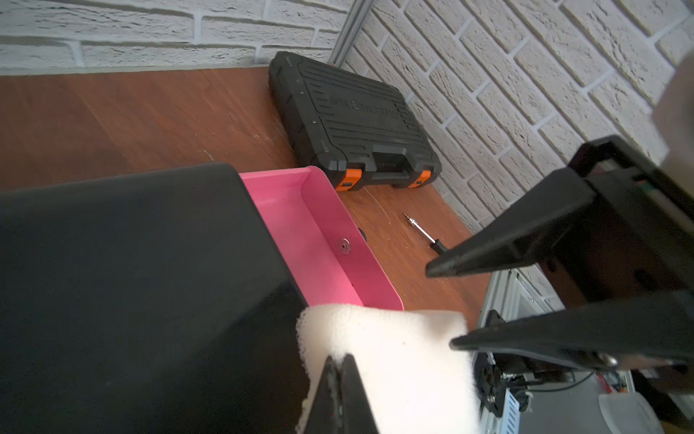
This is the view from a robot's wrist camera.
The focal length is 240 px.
Camera-to-pixel (x=606, y=125) range, in millimeters?
478
Of pixel (x=168, y=154) and pixel (x=89, y=391), which lies nearer to the camera?
pixel (x=89, y=391)
Taking depth into account, what's the distance between pixel (x=574, y=272) and pixel (x=290, y=144), in millimeters?
435
Is pixel (x=318, y=195) at a shallower depth than pixel (x=290, y=144)? (yes/no)
Yes
Is pixel (x=623, y=211) nearer than 190 millimeters to the camera or not? (yes/no)
Yes
